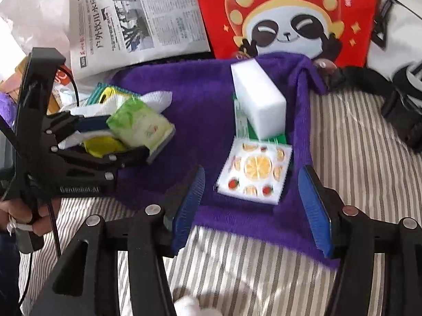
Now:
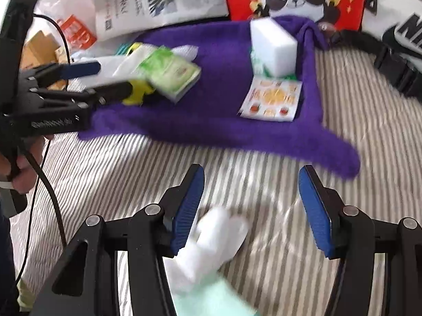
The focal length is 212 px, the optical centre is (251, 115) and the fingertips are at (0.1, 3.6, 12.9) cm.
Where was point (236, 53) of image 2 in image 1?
[217, 100]
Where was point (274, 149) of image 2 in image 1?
[254, 233]
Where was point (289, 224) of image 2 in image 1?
[267, 314]
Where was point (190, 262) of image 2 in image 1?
out of view
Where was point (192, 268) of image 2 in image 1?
out of view
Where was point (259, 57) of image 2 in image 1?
[243, 109]
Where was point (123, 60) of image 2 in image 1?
[96, 110]
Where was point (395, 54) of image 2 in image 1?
[407, 101]
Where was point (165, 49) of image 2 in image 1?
[136, 98]
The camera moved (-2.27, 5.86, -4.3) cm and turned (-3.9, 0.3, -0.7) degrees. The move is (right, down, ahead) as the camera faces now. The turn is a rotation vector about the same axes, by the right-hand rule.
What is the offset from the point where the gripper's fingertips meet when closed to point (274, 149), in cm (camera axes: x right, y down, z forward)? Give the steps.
In image 1: (254, 233)
Lens distortion: too large to triangulate
Estimated depth ≈ 21.0 cm
Right of the camera = (x - centre x) * depth / focal length = (274 - 251) * 21.0 / 212 = 2.3 cm
Down from the camera = (y - centre y) * depth / focal length = (149 - 115) * 21.0 / 212 = 3.4 cm
Offset = (right, down, depth) - fingertips = (2.3, 3.4, 21.0) - (0.1, 3.6, 12.9) = (2.2, -0.2, 8.1) cm
Is that point where the fingertips would close? no
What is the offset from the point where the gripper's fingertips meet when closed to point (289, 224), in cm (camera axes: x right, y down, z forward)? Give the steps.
In image 1: (267, 314)
Lens distortion: too large to triangulate
Estimated depth ≈ 17.3 cm
Right of the camera ≈ 3.4 cm
Down from the camera ≈ 10.0 cm
Offset = (right, down, depth) - fingertips = (3.4, 10.0, 17.3) - (0.1, 3.6, 12.9) = (3.3, 6.4, 4.4) cm
Is that point where the fingertips would close? no
